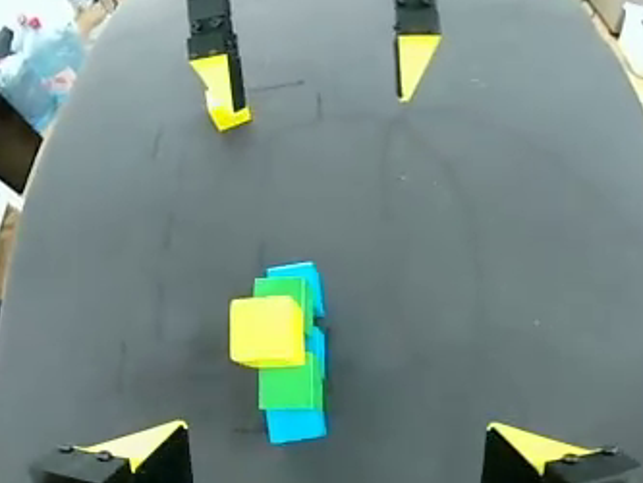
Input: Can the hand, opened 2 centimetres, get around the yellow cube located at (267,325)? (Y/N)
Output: N.
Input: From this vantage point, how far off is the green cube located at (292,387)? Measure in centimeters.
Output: 20.9 centimetres.
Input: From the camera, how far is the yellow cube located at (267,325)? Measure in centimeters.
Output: 19.1 centimetres.
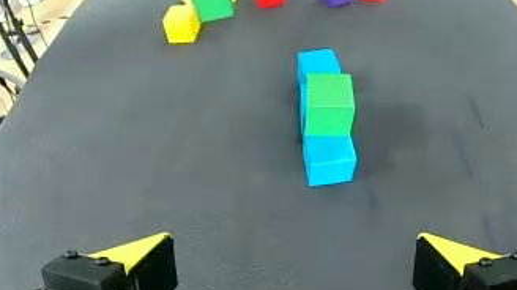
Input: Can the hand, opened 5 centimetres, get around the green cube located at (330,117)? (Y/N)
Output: Y.
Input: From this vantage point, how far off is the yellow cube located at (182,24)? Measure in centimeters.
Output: 31.7 centimetres.
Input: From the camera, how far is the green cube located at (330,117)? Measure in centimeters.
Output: 20.6 centimetres.
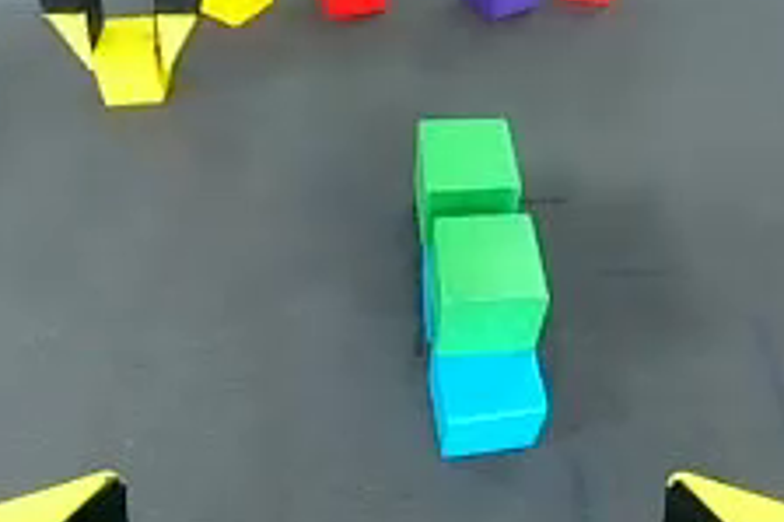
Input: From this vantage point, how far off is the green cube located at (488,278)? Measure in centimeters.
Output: 20.3 centimetres.
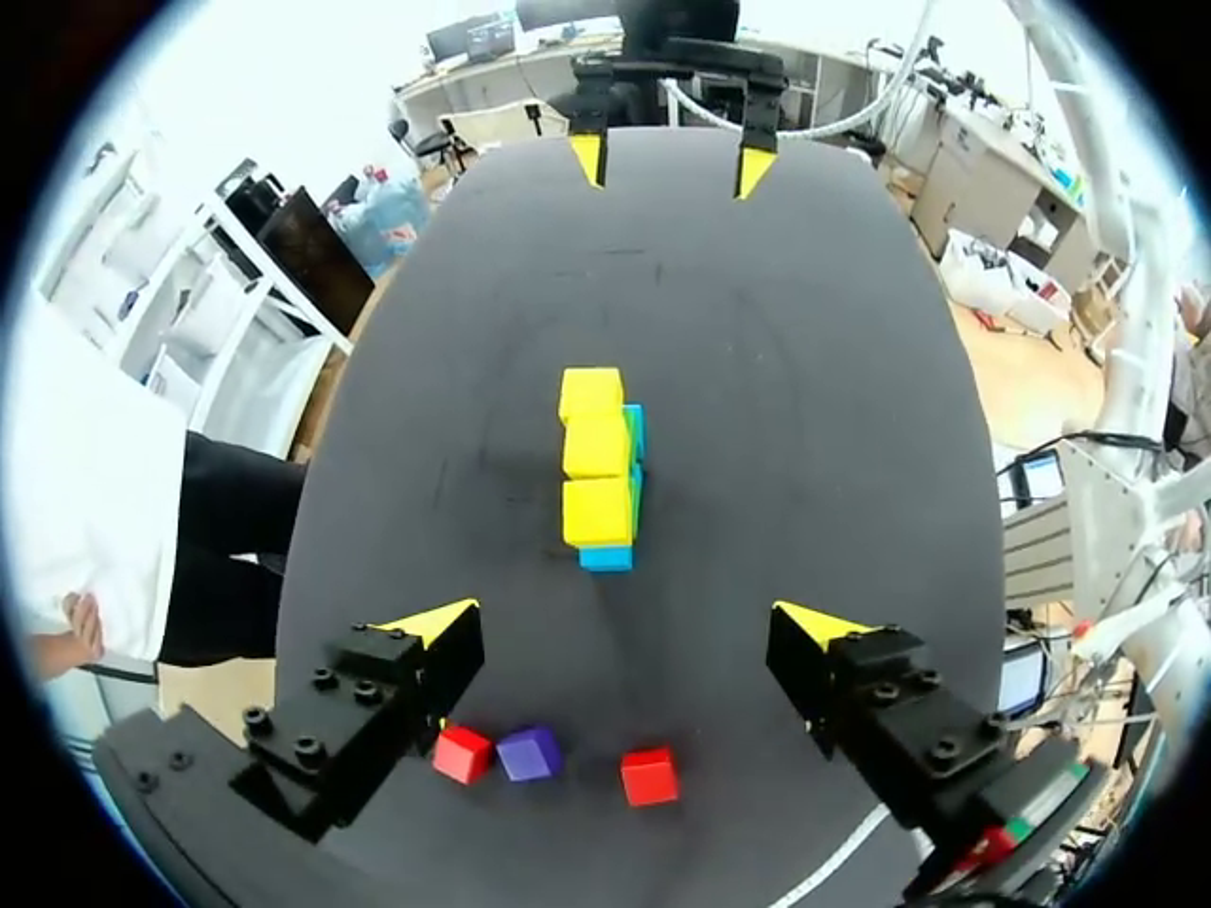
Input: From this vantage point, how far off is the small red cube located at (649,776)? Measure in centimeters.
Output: 18.8 centimetres.
